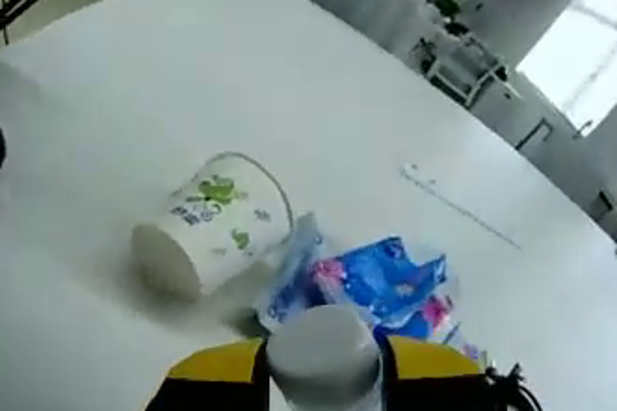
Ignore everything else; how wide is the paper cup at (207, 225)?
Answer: ~5.5 cm
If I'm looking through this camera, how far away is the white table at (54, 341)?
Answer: ~14.7 cm
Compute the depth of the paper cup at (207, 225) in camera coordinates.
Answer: ~19.3 cm
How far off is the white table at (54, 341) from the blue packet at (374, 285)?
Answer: ~21.5 cm
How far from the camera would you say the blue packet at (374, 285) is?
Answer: ~27.9 cm
